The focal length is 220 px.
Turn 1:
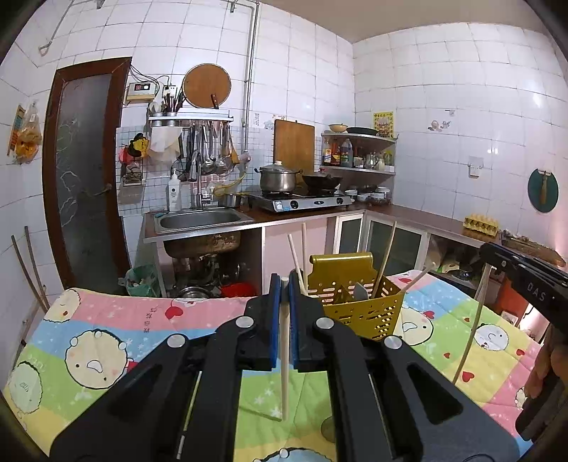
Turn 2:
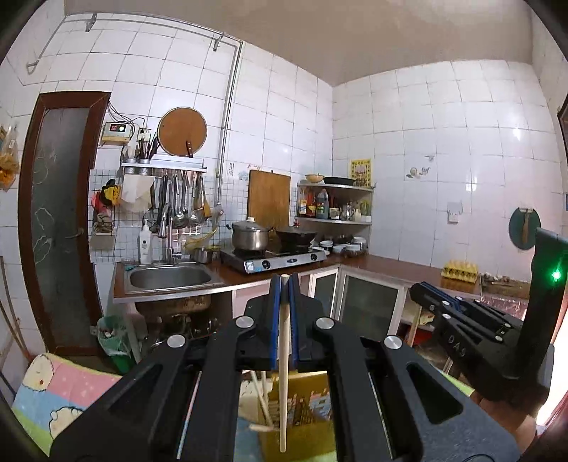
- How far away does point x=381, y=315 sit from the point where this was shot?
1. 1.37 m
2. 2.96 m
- 1
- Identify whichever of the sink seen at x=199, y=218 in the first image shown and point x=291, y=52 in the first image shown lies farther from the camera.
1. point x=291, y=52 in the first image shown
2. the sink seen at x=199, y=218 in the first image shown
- 1
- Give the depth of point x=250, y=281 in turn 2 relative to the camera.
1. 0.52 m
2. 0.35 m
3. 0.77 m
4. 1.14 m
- 4
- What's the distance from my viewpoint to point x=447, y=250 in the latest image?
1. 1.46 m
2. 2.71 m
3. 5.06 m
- 1
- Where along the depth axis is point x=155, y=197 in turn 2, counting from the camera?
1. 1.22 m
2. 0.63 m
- 1
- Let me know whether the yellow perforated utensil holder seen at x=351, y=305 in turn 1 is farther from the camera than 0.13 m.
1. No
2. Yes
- 2
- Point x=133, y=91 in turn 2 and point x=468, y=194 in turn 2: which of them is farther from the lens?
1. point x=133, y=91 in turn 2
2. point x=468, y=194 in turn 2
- 2
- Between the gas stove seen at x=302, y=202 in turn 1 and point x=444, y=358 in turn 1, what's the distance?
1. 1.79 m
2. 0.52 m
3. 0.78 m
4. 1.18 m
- 4
